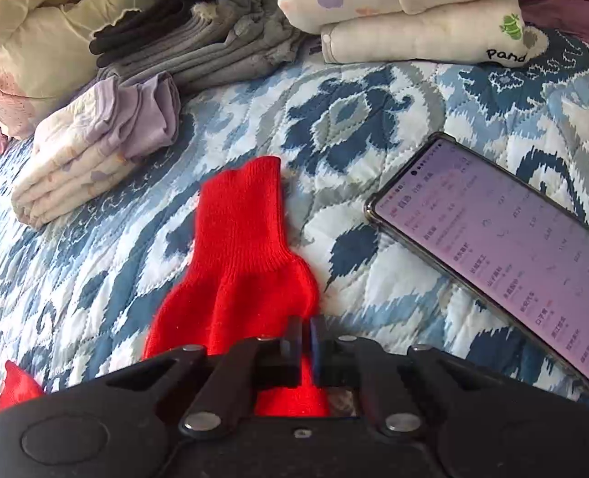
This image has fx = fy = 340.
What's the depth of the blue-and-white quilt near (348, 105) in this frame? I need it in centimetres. 25.1cm
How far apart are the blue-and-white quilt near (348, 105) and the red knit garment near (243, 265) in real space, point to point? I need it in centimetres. 14.9cm
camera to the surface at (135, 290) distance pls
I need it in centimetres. 23.7cm
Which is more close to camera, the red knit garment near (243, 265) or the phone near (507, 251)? the phone
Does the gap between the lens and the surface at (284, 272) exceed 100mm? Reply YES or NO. YES
